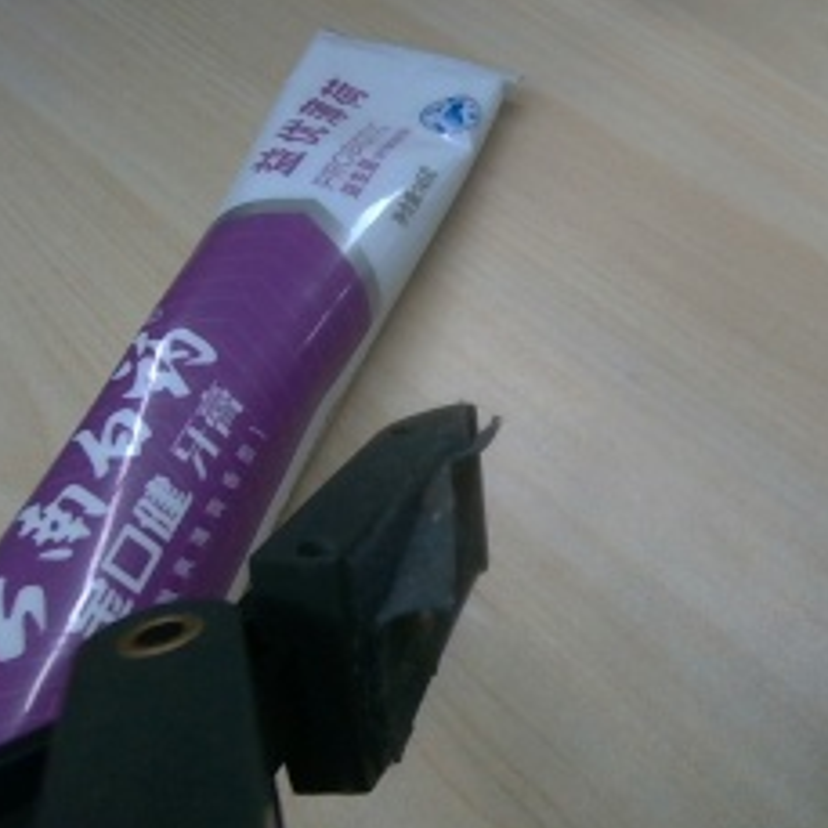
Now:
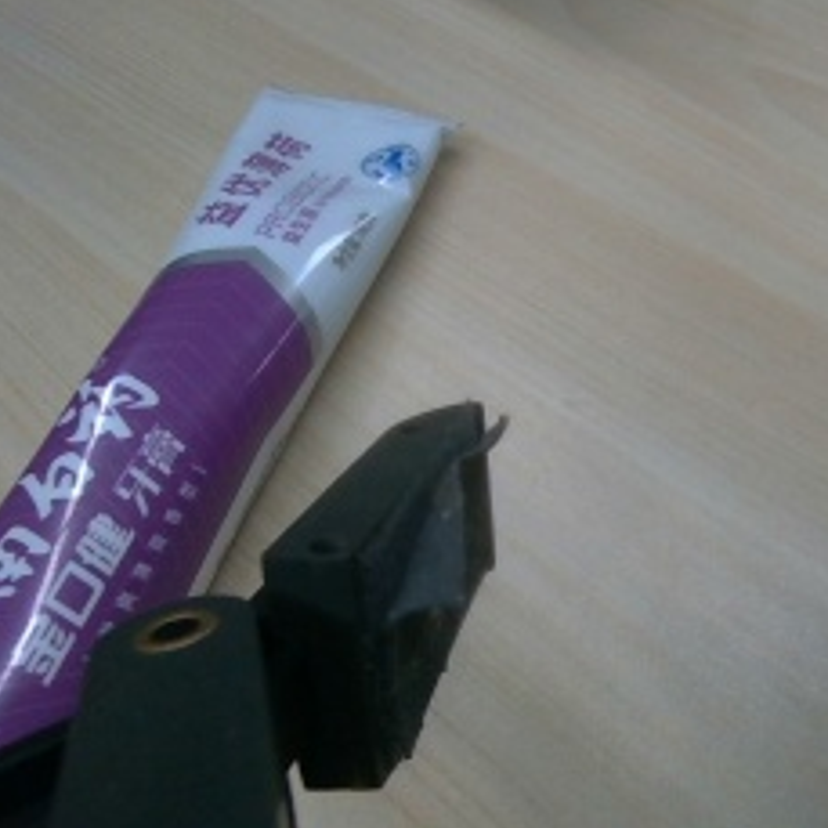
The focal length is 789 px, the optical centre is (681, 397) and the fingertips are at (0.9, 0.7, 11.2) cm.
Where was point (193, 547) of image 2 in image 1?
[250, 514]
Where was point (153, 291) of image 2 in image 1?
[208, 240]
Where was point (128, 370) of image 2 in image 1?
[184, 324]
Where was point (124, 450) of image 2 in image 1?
[182, 408]
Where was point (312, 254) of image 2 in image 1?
[371, 209]
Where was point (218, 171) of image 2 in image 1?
[274, 116]
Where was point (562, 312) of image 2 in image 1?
[625, 281]
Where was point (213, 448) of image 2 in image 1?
[270, 409]
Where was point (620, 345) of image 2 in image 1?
[685, 317]
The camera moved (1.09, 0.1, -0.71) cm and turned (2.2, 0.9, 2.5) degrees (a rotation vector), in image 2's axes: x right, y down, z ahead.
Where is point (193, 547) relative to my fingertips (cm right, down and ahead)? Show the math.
Match in image 1: (250, 514)
Lens distortion: small
With the camera's turn undone = (250, 514) rotated by (-2.2, -0.9, -2.5) degrees = (237, 566)
Parallax in x = 237 - 193 = 44 px
Pixels from centre = 237 - 681 = -444 px
Depth = (focal length × move right - pixels from centre × move ahead) / parallax = (789 × 1.09 - (-444) × (-0.71)) / 44 = (860.01 - 315.24) / 44 = 544.77 / 44 = 12.4 cm
Right of the camera = (x - centre x) × depth / focal length = (193 - 681) × 12.4 / 789 = -7.7 cm
Down from the camera = (y - centre y) × depth / focal length = (547 - 397) × 12.4 / 789 = 2.4 cm
Offset = (right, down, depth) - fingertips = (-7.7, 2.4, 12.4) - (0.9, 0.7, 11.2) = (-8.6, 1.7, 1.2) cm
Between the fingers? no
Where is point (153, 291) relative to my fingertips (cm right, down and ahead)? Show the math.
Match in image 1: (208, 240)
Lens distortion: small
With the camera's turn undone = (208, 240) rotated by (-2.2, -0.9, -2.5) degrees = (188, 291)
Parallax in x = 188 - 153 = 35 px
Pixels from centre = 188 - 681 = -493 px
Depth = (focal length × move right - pixels from centre × move ahead) / parallax = (789 × 1.09 - (-493) × (-0.71)) / 35 = (860.01 - 350.03) / 35 = 509.98 / 35 = 14.6 cm
Right of the camera = (x - centre x) × depth / focal length = (153 - 681) × 14.6 / 789 = -9.8 cm
Down from the camera = (y - centre y) × depth / focal length = (291 - 397) × 14.6 / 789 = -2.0 cm
Offset = (right, down, depth) - fingertips = (-9.8, -2.0, 14.6) - (0.9, 0.7, 11.2) = (-10.7, -2.7, 3.4) cm
Between the fingers? no
